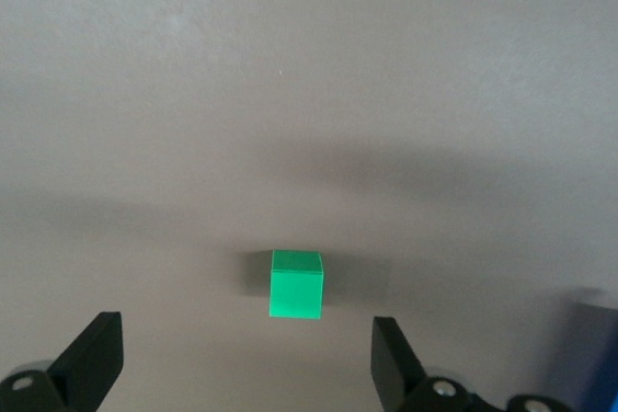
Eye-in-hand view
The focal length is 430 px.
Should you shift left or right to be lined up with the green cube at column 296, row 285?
right
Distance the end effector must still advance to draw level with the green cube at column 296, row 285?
10.4 cm
